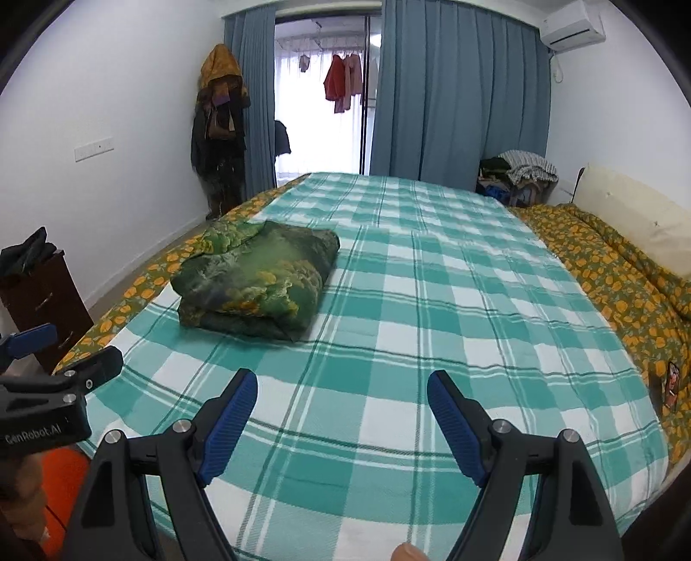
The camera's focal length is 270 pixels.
<question>I'd like to know the distance between pixel x=146, y=234 and pixel x=159, y=312. Use centimetres. Leave out the unit.</question>
<answer>173.7</answer>
<question>Tell me which of pixel x=337, y=503 and pixel x=352, y=468 sits nearer to the lens.</question>
<answer>pixel x=337, y=503</answer>
<question>Depth to pixel x=159, y=312, please. Use centimetres. Leave out the unit.</question>
<answer>47.4</answer>
<question>please estimate depth for pixel x=356, y=178
Use centimetres. Leave out the unit.</question>
<answer>149.9</answer>
<question>Distance between pixel x=245, y=499 and pixel x=352, y=468 please
Use centimetres. Leave out the unit.</question>
<answer>13.3</answer>
<question>Tell me the distance from the camera to pixel x=245, y=499. Use centimetres. Leave out the unit.</question>
<answer>22.0</answer>
<question>Pick the farther one: pixel x=146, y=234 or pixel x=418, y=209.</question>
<answer>pixel x=146, y=234</answer>
<question>Roughly how far is pixel x=356, y=178 from pixel x=337, y=503 in the actual scene? Use centimetres. Leave out the unit.</question>
<answer>158.6</answer>
